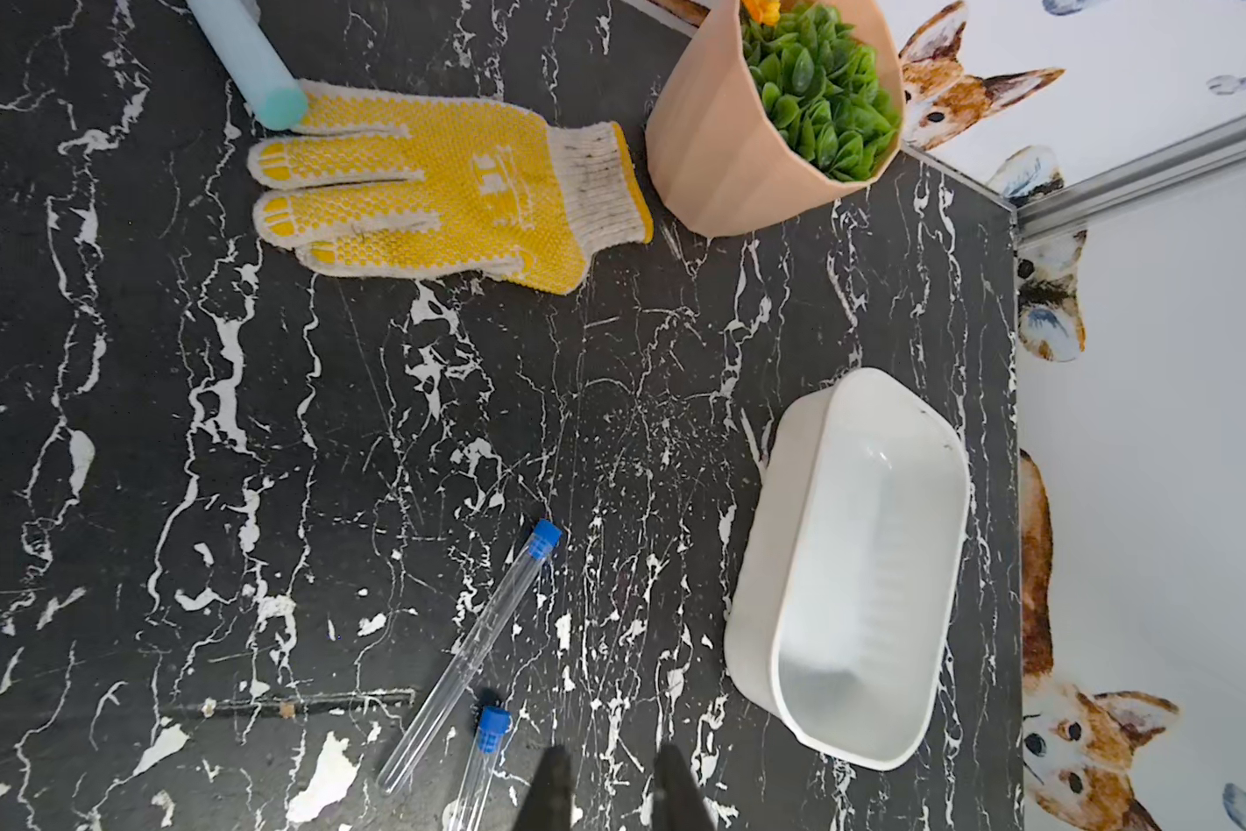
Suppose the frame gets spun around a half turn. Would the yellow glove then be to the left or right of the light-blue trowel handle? Left.
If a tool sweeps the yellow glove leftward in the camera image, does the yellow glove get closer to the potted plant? No.
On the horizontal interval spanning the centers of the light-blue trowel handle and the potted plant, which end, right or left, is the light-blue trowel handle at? Left.
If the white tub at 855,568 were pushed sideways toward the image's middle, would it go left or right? Left.
